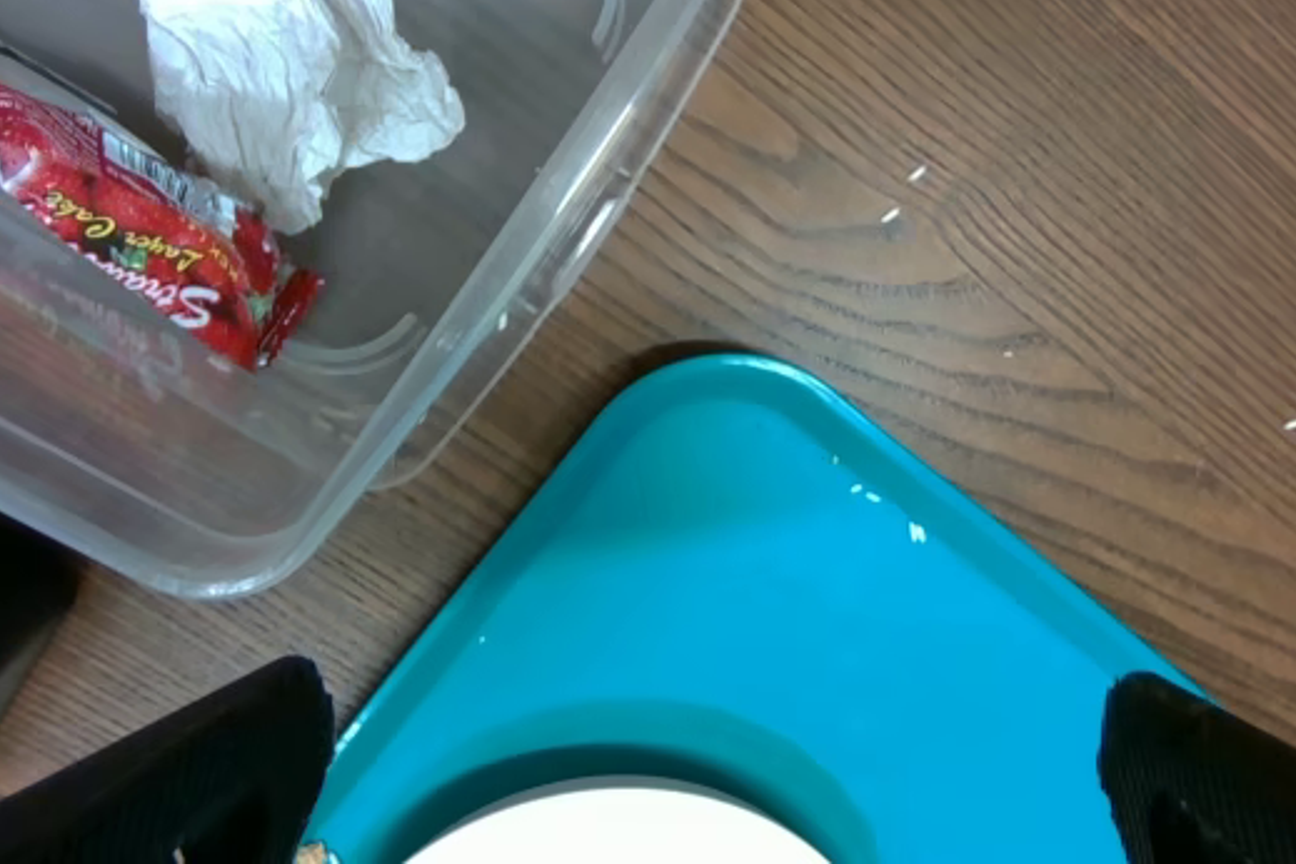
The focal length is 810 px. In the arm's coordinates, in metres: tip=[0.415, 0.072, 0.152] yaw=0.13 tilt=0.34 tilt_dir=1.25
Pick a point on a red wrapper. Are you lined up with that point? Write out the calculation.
Red wrapper: at (148, 218)
Where the gripper would land: (638, 454)
Error right in the picture ~ -0.116 m
Error up in the picture ~ 0.066 m
Picture right, in the arm's axes = (cos(yaw), sin(yaw)) = (cos(0.13), sin(0.13)) = (0.992, 0.130)
Picture up, in the arm's axes = (-sin(yaw), cos(yaw)) = (-0.130, 0.992)
Move = error right * picture right + error up * picture up = -0.116 * (0.992, 0.130) + 0.066 * (-0.130, 0.992) = (-0.124, 0.050) m
New position = tip + move = (0.415, 0.072) + (-0.124, 0.050) = (0.291, 0.122) m
Distance to move = sqrt((-0.124)**2 + 0.050**2) = 0.134 m
Lined up (within 0.02 m)? 0.134 >= 0.02, so no
